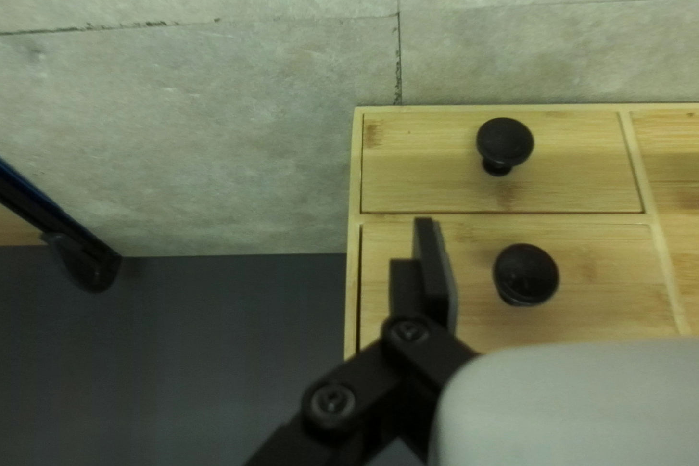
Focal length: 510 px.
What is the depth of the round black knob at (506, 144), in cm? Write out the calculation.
Actual size ≈ 2.8 cm
Edges: (479, 153), (532, 136)
Size in the image = sqrt((532 - 479)^2 + (153 - 136)^2) = 56 px
Depth = focal length * actual size / size in the image = 510 * 2.8 / 56 = 25.5 cm
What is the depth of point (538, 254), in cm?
21.7
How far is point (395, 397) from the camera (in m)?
0.101
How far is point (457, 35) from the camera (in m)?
0.265
